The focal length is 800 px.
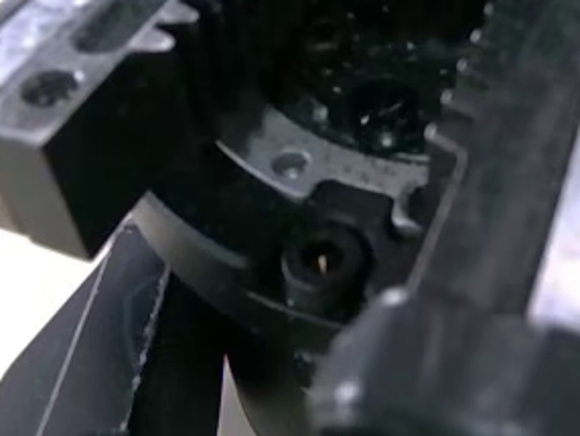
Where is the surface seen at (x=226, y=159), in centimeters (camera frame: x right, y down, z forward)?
(-0.5, -0.5, 6.2)

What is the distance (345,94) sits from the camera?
0.215 ft

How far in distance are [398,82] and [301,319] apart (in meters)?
0.022

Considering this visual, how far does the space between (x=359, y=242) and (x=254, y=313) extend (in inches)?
0.41

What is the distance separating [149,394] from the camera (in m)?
0.067

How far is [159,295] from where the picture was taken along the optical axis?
0.235 ft

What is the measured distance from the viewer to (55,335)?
7.0 cm

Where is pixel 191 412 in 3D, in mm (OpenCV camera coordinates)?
(-9, 17, 75)

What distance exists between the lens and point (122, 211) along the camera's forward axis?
0.056m

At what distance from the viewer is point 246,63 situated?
2.39 inches

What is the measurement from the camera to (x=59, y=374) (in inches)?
2.63

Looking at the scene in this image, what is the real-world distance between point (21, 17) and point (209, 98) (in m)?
0.014

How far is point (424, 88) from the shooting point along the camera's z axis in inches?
2.57

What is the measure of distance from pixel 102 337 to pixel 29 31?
2.7 cm

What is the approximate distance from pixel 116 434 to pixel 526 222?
0.118ft

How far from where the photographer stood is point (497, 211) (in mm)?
43

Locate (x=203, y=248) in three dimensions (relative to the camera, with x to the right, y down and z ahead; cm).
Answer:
(-0.6, 0.2, 6.0)
